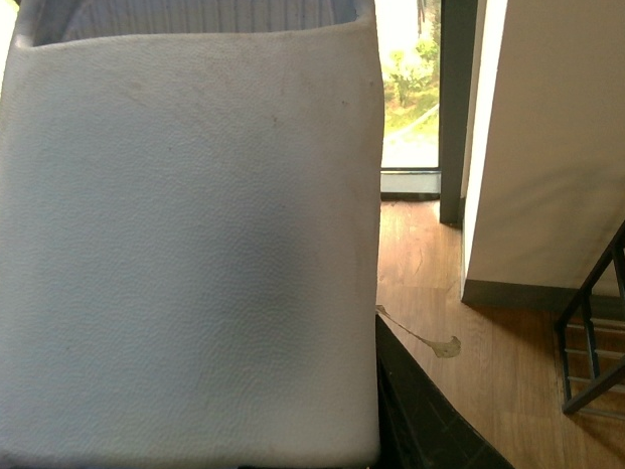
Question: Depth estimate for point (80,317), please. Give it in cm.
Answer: 6.4

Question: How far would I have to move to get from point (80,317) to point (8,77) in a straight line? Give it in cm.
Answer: 4.4

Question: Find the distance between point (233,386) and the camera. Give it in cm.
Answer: 6.2

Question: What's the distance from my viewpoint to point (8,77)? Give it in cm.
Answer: 6.9

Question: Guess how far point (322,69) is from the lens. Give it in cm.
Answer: 6.8

